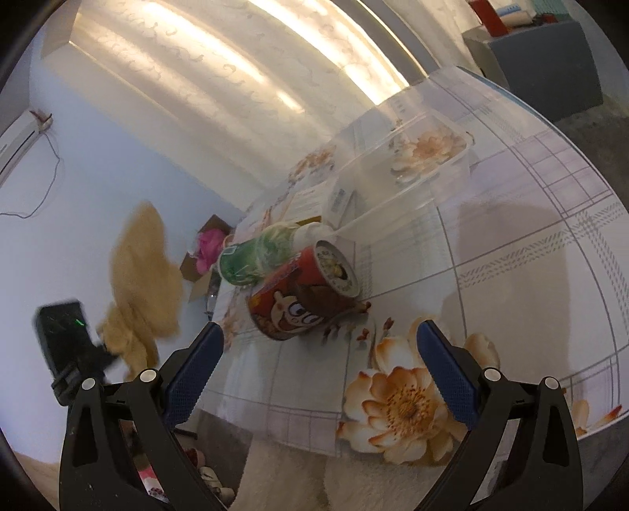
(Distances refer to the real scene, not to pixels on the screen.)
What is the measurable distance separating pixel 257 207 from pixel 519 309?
0.633m

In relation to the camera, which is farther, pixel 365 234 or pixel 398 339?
pixel 365 234

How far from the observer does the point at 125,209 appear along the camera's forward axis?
55.87 inches

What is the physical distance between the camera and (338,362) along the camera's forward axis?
8.07 inches

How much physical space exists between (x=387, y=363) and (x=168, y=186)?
5.832 feet

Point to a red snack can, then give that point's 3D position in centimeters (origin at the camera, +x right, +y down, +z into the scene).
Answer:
(303, 298), at (-1.6, 3.0, 20.0)

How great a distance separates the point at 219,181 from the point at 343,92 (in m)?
0.901

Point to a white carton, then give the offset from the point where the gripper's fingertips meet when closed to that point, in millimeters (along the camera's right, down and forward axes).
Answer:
(338, 199), offset (19, -120, 189)

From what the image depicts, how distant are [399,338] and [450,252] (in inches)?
3.19

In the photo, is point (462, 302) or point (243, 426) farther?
point (243, 426)

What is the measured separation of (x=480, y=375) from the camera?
0.065 m

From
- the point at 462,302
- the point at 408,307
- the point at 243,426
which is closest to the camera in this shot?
the point at 462,302

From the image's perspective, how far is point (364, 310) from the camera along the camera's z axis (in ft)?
0.710

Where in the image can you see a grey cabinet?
(550, 71)

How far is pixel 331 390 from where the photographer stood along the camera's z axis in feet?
0.631

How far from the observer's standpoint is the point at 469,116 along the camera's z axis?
23.4 centimetres

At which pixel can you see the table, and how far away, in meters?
(510, 243), 0.143 meters

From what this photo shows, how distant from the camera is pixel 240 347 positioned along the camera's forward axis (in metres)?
0.336

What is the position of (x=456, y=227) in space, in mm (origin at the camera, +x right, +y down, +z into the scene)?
(116, -31, 188)

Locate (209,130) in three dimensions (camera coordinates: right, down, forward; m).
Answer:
(-0.643, -0.742, 1.120)

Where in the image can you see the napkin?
[142, 282]

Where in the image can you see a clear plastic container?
[413, 157]

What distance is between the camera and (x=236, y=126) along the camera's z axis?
3.598 ft
